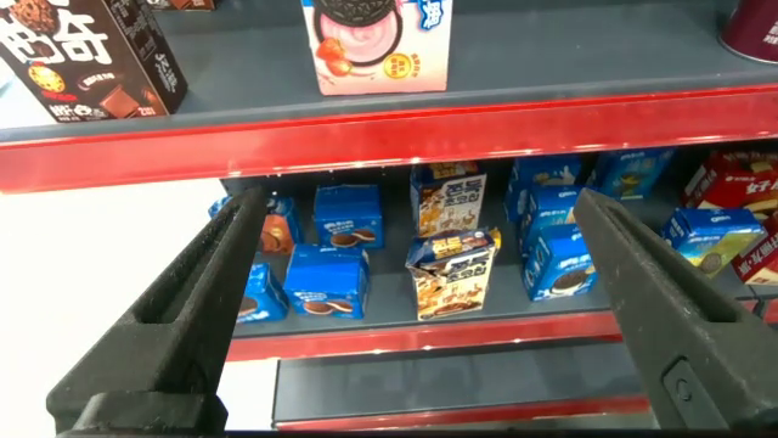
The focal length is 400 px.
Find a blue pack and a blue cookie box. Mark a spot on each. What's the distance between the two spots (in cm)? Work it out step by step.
Blue pack: pixel (328, 271), depth ≈ 56.0 cm
Blue cookie box: pixel (561, 166), depth ≈ 60.8 cm
Difference across the image ≈ 38.2 cm
Depth difference = 60.8 − 56.0 = 4.8 cm
Distance = √(difference across the image² + depth difference²) = √(38.2² + 4.8²) = 38.5 cm
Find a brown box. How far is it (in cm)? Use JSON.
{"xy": [85, 50], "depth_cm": 24.5}
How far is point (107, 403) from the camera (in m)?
0.063
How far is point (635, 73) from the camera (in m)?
0.261
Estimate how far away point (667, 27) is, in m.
0.297
